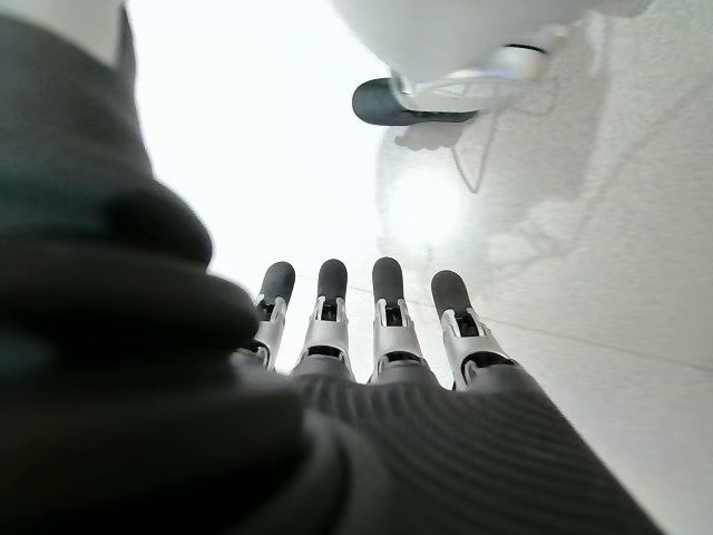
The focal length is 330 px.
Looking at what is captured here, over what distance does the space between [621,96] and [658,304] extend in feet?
0.97

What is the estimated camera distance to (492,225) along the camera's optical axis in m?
0.50

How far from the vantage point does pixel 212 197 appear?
23.76 inches

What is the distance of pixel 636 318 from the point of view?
47.5 cm

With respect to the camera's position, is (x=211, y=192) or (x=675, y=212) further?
(x=211, y=192)

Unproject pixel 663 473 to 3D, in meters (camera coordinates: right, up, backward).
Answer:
(0.559, -0.336, -0.524)

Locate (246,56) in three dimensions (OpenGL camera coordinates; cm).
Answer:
(-13.1, 35.1, -53.9)

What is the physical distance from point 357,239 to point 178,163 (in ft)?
1.16

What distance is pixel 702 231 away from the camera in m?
0.43

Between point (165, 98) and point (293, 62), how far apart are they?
0.797 feet

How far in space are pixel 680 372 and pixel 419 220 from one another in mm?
451

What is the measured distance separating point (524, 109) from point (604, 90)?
9.9 centimetres

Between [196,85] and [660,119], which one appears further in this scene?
[196,85]

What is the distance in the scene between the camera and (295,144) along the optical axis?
1.817 feet

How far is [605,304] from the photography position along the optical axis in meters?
0.48

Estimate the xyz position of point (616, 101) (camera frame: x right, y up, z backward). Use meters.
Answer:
(0.385, 0.224, -0.429)

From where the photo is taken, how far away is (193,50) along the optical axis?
0.56 meters

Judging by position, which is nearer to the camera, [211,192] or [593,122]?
[593,122]

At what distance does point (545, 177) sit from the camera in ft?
1.53

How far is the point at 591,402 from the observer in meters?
0.52

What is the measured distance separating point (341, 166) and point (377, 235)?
0.421 ft
